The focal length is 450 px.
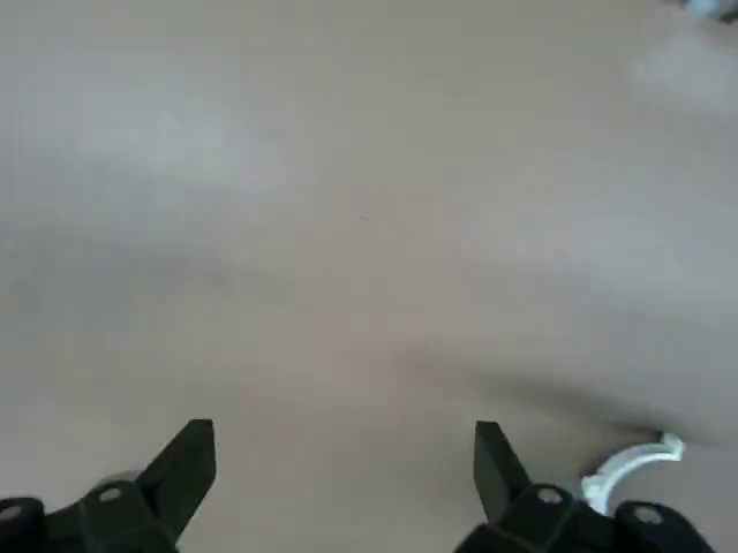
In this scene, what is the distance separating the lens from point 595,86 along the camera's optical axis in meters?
0.42

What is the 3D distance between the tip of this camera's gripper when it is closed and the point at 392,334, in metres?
0.30

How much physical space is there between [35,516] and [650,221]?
1.621 feet

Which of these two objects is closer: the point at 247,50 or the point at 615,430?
the point at 247,50

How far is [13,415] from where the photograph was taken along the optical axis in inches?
18.85

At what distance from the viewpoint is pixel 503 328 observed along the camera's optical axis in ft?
1.48

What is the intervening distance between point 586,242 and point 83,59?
520mm

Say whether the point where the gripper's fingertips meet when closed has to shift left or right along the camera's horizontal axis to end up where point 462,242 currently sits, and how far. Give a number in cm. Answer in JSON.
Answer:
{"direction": "right", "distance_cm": 9.9}

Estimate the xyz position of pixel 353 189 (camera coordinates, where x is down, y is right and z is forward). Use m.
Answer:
(-0.091, -0.017, 0.437)

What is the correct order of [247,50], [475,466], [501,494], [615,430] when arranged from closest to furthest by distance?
[501,494]
[475,466]
[247,50]
[615,430]

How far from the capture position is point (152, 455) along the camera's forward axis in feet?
1.57

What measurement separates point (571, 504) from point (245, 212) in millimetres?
405

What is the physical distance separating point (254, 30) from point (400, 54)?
0.14 metres

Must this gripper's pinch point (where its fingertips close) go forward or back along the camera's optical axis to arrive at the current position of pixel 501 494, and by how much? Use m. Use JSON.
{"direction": "back", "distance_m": 0.048}

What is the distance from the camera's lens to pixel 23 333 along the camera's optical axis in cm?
46.6

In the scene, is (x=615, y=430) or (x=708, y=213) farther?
(x=615, y=430)

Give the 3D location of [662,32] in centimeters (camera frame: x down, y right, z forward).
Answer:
(-23.1, 26.9, 40.9)

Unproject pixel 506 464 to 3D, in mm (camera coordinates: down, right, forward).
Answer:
(45, 34, 110)

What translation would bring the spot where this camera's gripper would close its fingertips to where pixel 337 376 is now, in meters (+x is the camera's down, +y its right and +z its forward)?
(0.046, -0.026, 0.306)

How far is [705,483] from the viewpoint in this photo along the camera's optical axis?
466 mm

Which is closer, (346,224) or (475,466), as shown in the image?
(475,466)

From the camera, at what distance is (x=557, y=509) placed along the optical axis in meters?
0.09

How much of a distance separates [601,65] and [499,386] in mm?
324

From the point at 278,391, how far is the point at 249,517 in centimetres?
15.0

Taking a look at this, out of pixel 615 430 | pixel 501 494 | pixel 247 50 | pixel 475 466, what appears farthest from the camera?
pixel 615 430

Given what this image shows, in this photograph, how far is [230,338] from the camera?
0.46 m

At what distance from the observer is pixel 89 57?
42.8cm
